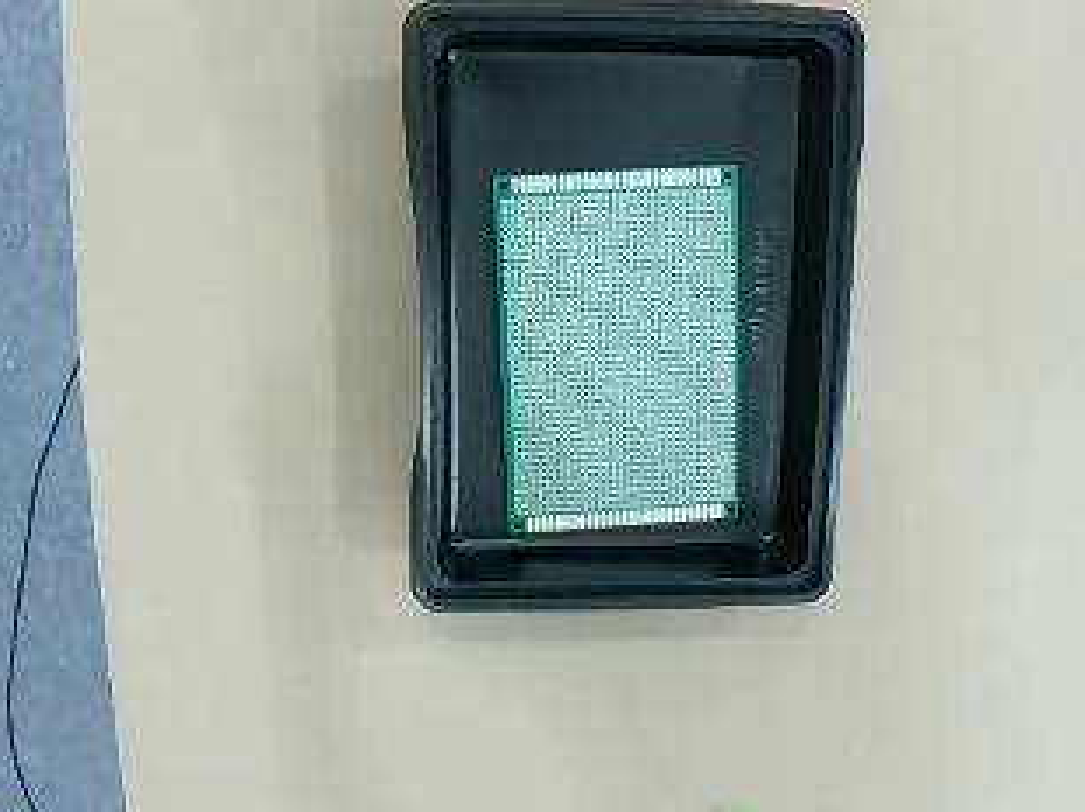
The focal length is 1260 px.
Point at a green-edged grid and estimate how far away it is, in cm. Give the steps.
Position in the image: (621, 257)
Endpoints: (615, 172), (632, 525)
Span in the image = √((632 - 615)² + (525 - 172)²) = 353 px
Real span ≈ 11.8 cm
Depth = focal length · real span / span in the image = 1260 · 11.8 / 353 = 42.1 cm
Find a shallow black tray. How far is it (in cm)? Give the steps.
Position in the image: (519, 82)
Endpoints: (635, 1), (635, 603)
Span in the image = 603 - 1 = 602 px
Real span ≈ 18.8 cm
Depth = focal length · real span / span in the image = 1260 · 18.8 / 602 = 39.3 cm
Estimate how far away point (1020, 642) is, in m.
0.435
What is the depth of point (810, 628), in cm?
43.4
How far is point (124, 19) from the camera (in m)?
0.380
